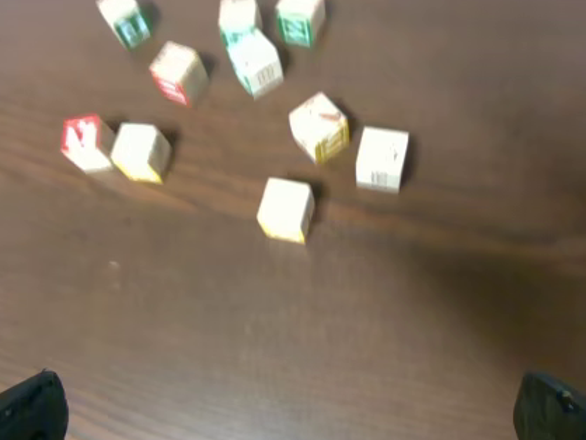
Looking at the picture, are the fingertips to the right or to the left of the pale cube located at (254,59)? Right.
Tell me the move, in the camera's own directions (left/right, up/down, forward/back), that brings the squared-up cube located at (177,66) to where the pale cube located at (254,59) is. 0.061 m right; 0.001 m up; 0.009 m back.
